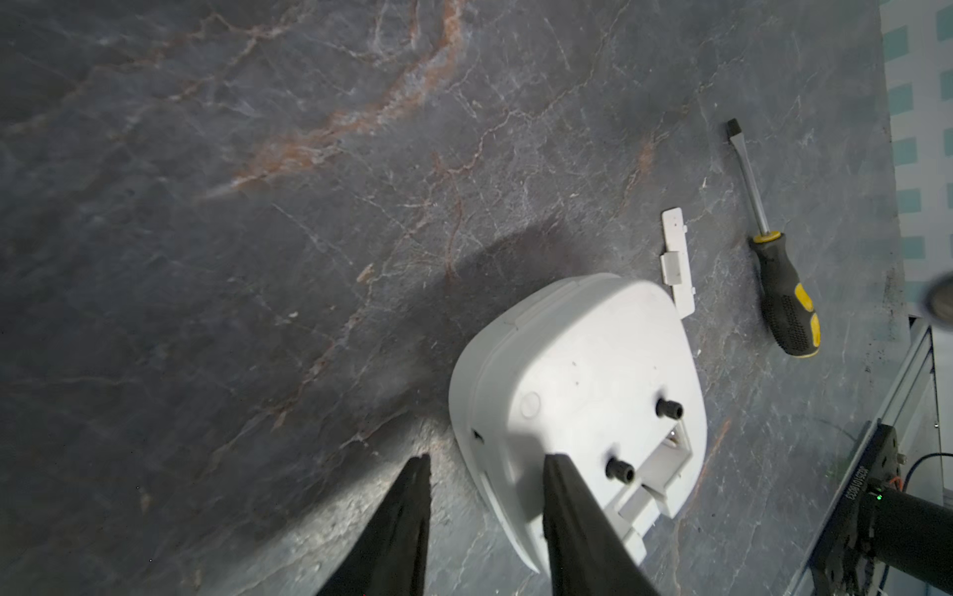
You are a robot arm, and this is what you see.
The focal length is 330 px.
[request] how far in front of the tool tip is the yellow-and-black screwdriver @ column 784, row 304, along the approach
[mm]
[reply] 130 millimetres
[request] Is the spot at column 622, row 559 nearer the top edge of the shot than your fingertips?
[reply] no
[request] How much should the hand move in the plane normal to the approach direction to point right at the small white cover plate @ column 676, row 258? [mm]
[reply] 104 millimetres right / 22 millimetres up
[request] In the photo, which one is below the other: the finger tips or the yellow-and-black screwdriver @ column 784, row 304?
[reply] the finger tips
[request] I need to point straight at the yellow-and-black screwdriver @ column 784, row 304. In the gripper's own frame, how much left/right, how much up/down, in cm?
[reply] 20.1 centimetres right / 2.0 centimetres down
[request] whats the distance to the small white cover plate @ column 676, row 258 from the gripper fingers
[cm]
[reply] 14.8 centimetres
